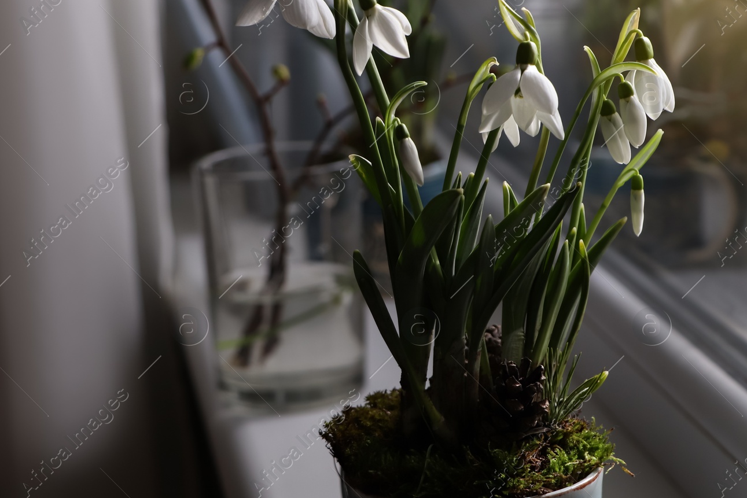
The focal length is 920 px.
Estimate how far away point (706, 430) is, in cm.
47.5
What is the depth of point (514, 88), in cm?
31.7
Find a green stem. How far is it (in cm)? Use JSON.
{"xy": [356, 87], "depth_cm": 34.6}
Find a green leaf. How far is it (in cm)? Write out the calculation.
Location: (522, 259)
Opposite edges: (470, 341), (579, 184)
Size in pixels = sqrt((579 - 470)**2 + (341 - 184)**2) = 191 px
Physical size ~ 7.3 cm
Depth = focal length * physical size / size in pixels = 920 * 7.3 / 191 = 35.2 cm
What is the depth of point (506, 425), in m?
0.362
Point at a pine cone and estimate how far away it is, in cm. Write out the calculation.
Location: (519, 399)
Opposite edges: (512, 361), (522, 436)
Size in pixels = sqrt((522 - 512)**2 + (436 - 361)**2) = 76 px
Physical size ~ 2.9 cm
Depth = focal length * physical size / size in pixels = 920 * 2.9 / 76 = 35.1 cm
